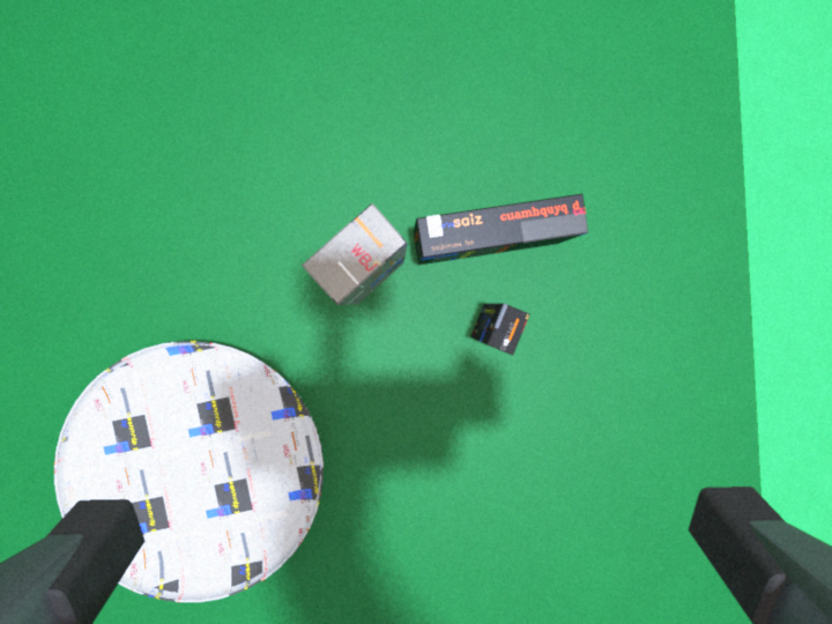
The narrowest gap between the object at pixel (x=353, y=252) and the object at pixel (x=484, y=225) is 1.0 centimeters.
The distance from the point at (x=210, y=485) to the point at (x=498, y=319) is 22.6 centimeters.
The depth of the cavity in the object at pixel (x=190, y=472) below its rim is 1.2 centimeters.
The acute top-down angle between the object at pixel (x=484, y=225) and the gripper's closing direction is 8°.
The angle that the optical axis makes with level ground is 87°.
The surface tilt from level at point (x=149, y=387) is 0°.
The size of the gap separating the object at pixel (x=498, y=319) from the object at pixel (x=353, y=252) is 6.3 centimeters.
